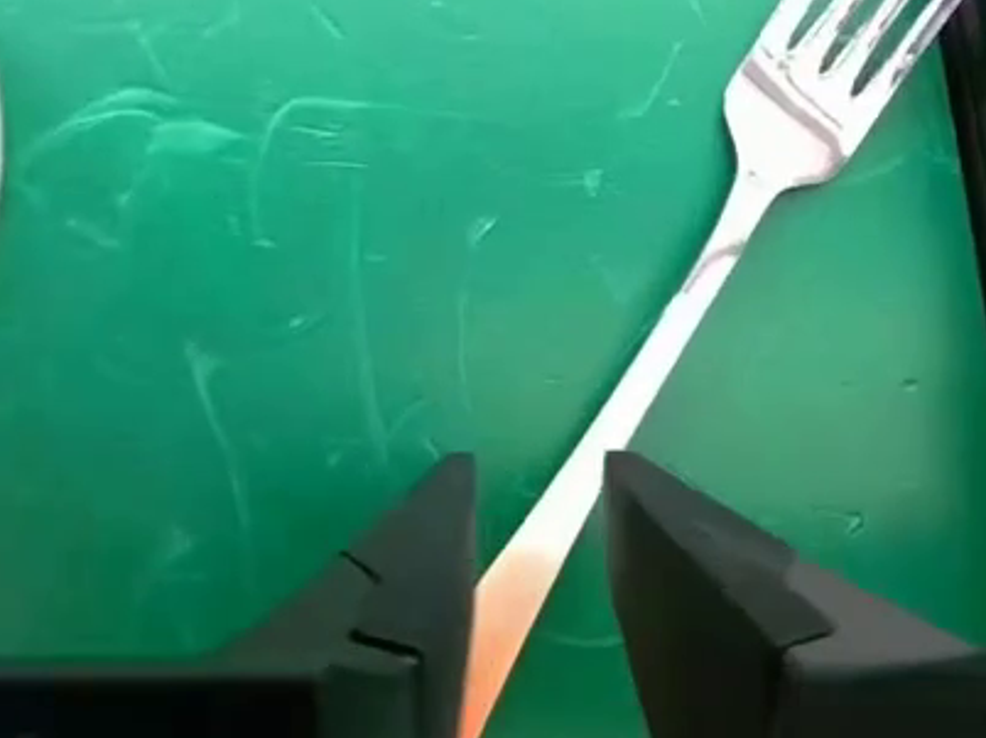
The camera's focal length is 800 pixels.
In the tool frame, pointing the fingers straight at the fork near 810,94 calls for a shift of 5.1 cm to the right and 5.0 cm up.
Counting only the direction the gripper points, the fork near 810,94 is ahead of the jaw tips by 6.1 cm.
